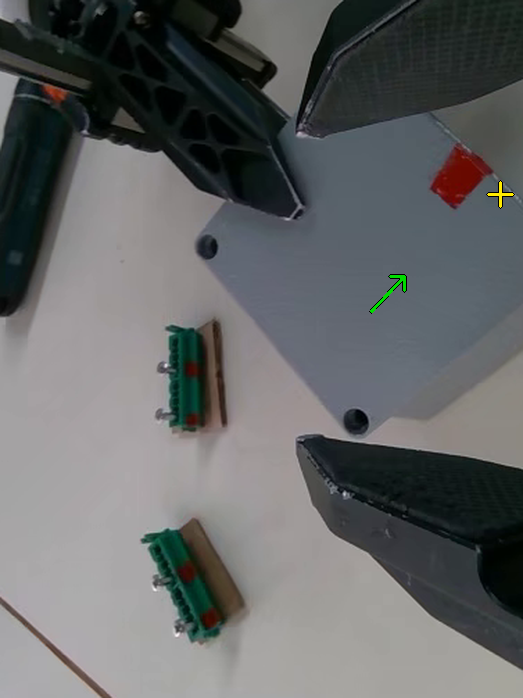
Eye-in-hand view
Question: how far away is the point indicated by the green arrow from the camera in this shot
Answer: 137 millimeters

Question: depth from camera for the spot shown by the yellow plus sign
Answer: 125 millimeters

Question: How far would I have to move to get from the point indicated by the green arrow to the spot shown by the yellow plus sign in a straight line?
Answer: 29 millimeters

